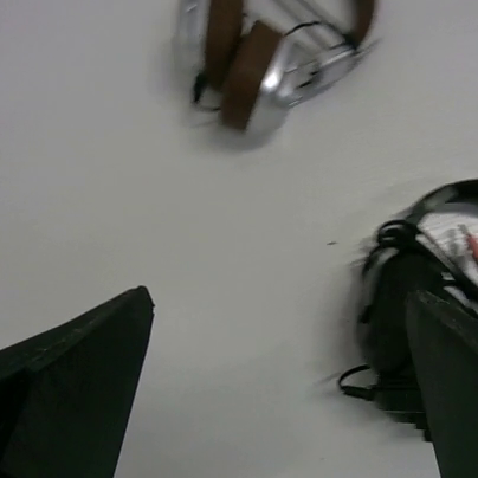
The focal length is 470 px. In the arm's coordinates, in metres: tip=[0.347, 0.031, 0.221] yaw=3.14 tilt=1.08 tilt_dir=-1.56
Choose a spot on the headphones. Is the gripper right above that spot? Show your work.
Headphones: pixel (263, 73)
Where the gripper would land: (299, 325)
Offset right in the picture ≈ -0.019 m
Offset up in the picture ≈ 0.166 m
Picture right, in the arm's axes = (cos(yaw), sin(yaw)) = (cos(3.14), sin(3.14)) = (-1.000, 0.002)
Picture up, in the arm's axes = (-sin(yaw), cos(yaw)) = (-0.002, -1.000)
Move = offset right × picture right + offset up × picture up = -0.019 × (-1.000, 0.002) + 0.166 × (-0.002, -1.000) = (0.019, -0.166) m
New position = tip + move = (0.347, 0.031) + (0.019, -0.166) = (0.366, -0.135) m
Distance to move = √(0.019² + (-0.166)²) = 0.167 m
Lined up (within 0.02 m)? 0.167 ≥ 0.02, so no
